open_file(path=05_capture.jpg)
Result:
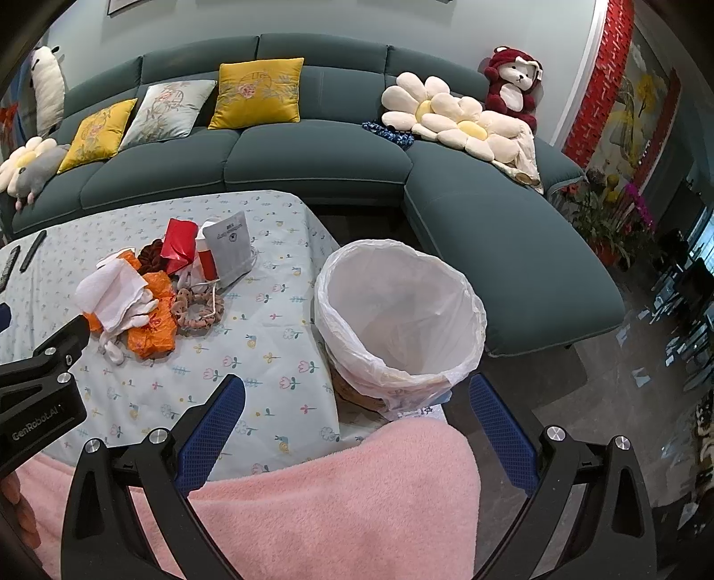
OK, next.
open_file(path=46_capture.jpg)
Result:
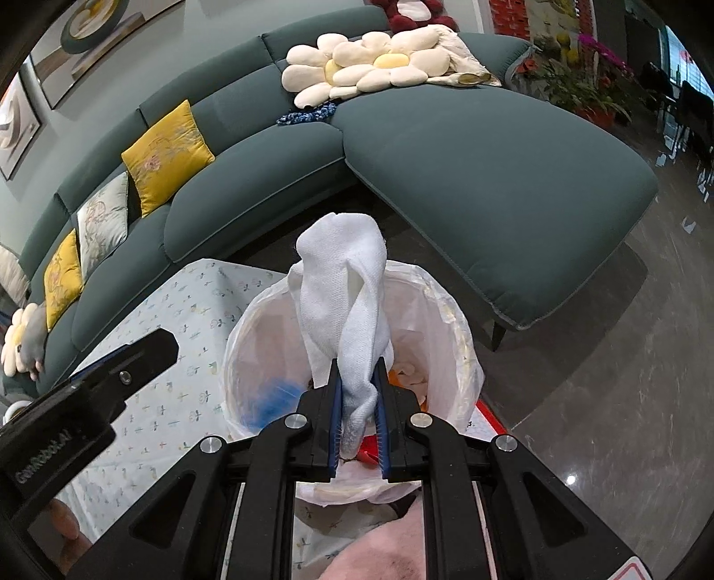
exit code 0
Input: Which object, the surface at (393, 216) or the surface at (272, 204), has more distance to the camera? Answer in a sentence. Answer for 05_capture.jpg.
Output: Ranking the surface at (393, 216) and the surface at (272, 204) by depth, the farther comes out as the surface at (393, 216).
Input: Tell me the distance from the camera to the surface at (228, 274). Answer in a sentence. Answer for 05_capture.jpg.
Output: The camera sees the surface at (228, 274) at a depth of 35.9 cm.
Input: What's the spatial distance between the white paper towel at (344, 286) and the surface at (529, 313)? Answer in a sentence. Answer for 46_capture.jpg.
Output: From the white paper towel at (344, 286) to the surface at (529, 313) it is 36.9 cm.
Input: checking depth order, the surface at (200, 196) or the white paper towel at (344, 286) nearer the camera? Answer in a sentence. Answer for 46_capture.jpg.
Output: Of the surface at (200, 196) and the white paper towel at (344, 286), the shallower in depth is the white paper towel at (344, 286).
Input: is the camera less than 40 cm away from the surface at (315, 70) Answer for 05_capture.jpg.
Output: Nope
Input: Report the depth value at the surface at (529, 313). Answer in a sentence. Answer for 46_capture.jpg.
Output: The scene depth at the surface at (529, 313) is 36.3 cm.
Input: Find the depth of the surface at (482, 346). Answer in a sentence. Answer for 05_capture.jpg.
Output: Measured from the camera, the surface at (482, 346) is 35.1 cm away.
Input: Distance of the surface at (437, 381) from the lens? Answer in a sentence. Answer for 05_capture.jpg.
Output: The photo places the surface at (437, 381) at a depth of 30.7 cm.
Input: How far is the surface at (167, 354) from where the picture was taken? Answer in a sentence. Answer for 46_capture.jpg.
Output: The camera is separated from the surface at (167, 354) by 10.1 cm.
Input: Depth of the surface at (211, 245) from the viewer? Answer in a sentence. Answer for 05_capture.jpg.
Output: Looking through the camera, the surface at (211, 245) is about 31.9 cm away.
